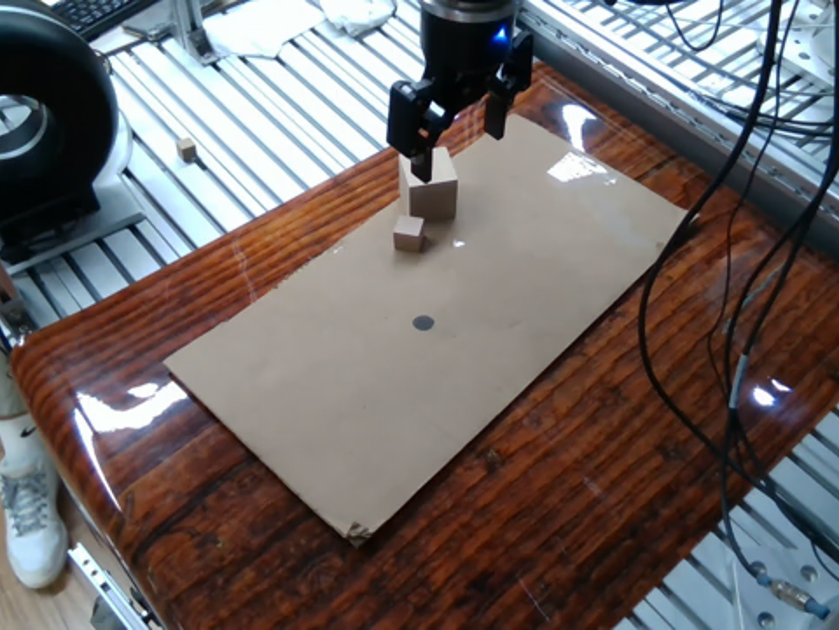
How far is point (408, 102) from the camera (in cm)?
63.9
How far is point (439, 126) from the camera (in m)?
0.676
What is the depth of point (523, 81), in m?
0.723
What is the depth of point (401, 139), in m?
0.673
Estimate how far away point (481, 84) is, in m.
0.686
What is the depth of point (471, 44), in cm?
61.5
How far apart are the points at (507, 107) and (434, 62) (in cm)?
11.7
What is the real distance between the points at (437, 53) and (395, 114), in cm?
6.0
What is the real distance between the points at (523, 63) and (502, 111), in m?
0.047
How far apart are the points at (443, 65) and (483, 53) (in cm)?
3.4
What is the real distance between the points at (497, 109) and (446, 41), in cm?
13.2
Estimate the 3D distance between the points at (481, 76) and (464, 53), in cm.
5.6
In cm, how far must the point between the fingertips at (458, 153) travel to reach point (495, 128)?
4.3
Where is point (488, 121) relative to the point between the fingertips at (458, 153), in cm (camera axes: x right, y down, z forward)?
2.8, -3.2, 1.2
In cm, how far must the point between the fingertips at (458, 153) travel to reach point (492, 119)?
4.5
